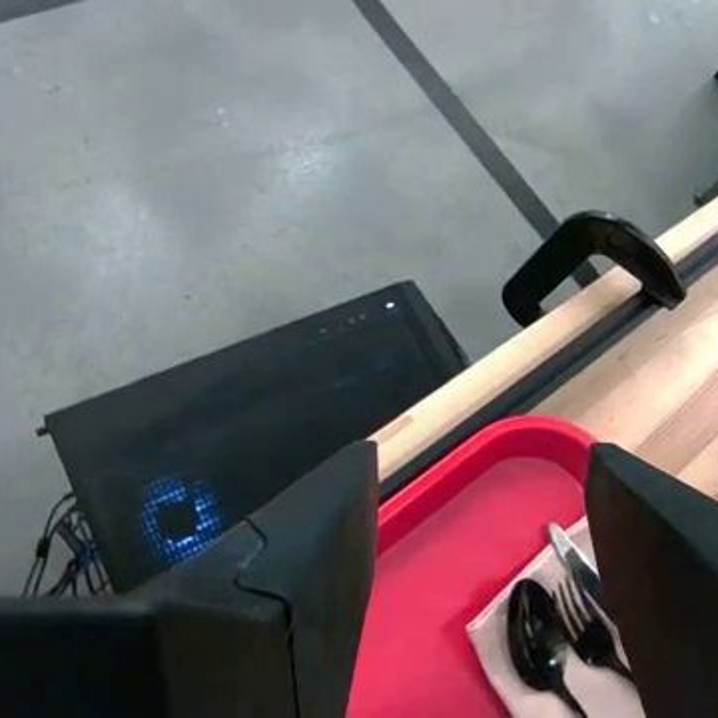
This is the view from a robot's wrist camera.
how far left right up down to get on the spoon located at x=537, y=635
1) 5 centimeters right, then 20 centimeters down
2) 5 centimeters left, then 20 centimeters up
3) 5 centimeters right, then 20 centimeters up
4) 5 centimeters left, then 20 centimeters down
1
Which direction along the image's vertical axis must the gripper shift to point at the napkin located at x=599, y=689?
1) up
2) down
2
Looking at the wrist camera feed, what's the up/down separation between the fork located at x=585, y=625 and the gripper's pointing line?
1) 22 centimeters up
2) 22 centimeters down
2
